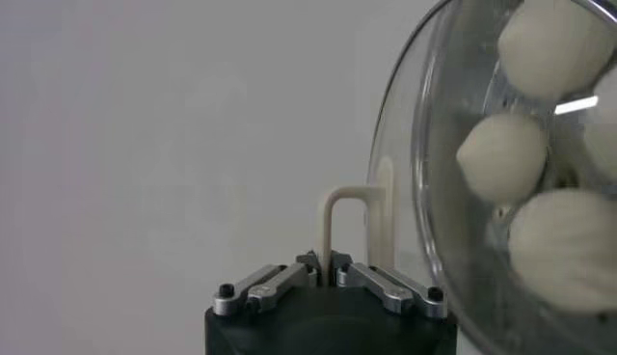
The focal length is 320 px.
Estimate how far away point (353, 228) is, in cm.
51.2
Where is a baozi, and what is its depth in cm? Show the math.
Pixel: (501, 155)
Edges: (476, 195), (531, 119)
Apparent span = √((531 − 476)² + (195 − 119)²) = 94 px
True span ≈ 7.2 cm
Distance = focal length × true span / apparent span = 320 × 7.2 / 94 = 24.5 cm
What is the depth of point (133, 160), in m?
0.52
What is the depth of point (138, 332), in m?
0.50
